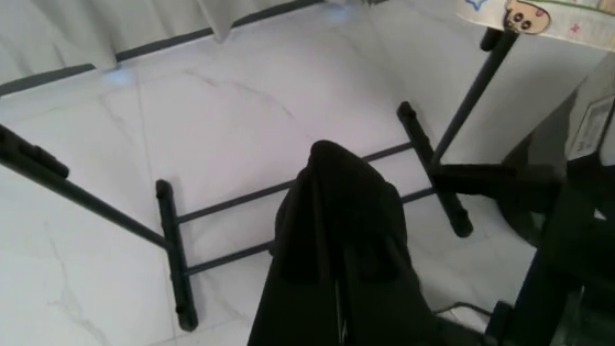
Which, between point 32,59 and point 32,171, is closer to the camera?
point 32,171

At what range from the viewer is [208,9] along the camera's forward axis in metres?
1.087

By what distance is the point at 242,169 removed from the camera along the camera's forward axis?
3.289ft

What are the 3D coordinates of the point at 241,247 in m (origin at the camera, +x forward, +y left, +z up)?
(0.915, 0.172, -0.195)

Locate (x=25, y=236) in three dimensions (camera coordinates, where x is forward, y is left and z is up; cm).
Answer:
(94.8, 78.2, -17.8)

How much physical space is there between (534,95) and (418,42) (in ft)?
1.229

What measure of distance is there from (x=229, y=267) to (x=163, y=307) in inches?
7.35

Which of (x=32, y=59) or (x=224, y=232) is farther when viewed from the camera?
(x=32, y=59)

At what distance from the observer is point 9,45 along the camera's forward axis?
1043mm

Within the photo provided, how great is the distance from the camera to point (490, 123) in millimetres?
1049

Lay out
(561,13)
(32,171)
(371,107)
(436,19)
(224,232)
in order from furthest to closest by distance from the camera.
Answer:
(436,19)
(371,107)
(224,232)
(32,171)
(561,13)

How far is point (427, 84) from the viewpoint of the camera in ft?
3.608

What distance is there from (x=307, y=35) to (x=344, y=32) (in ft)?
0.404

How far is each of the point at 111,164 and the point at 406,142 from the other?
85.7 centimetres

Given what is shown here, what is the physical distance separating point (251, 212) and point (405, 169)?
43.3 centimetres

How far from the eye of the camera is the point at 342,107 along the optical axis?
1071mm

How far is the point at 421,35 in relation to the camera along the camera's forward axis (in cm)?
117.5

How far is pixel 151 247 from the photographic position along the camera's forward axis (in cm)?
92.3

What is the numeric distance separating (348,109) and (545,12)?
665 millimetres

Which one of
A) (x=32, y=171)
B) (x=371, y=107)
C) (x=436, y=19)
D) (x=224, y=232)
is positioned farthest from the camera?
(x=436, y=19)

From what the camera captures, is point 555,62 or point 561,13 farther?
point 555,62

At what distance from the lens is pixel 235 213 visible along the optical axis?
3.119 ft

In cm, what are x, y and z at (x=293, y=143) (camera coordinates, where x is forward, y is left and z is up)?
(103.0, 4.3, 8.4)
